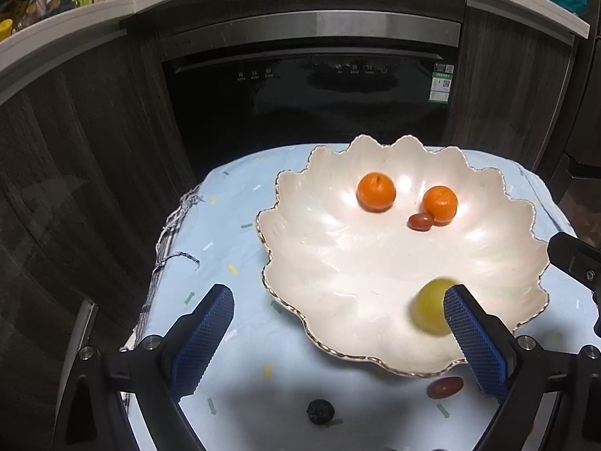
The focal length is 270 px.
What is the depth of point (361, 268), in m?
0.265
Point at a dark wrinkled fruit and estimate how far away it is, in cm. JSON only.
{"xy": [321, 412], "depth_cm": 16.1}
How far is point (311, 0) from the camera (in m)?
0.345
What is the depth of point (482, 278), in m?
0.246
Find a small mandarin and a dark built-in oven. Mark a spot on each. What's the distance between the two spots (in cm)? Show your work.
Small mandarin: at (376, 193), depth ~ 30.3 cm
Dark built-in oven: at (258, 83), depth ~ 45.3 cm
Offset across the image ~ 30.1 cm
Depth offset = 45.3 - 30.3 = 15.0 cm
Total distance = sqrt(offset across the image**2 + depth offset**2) = sqrt(30.1**2 + 15.0**2) = 33.6 cm
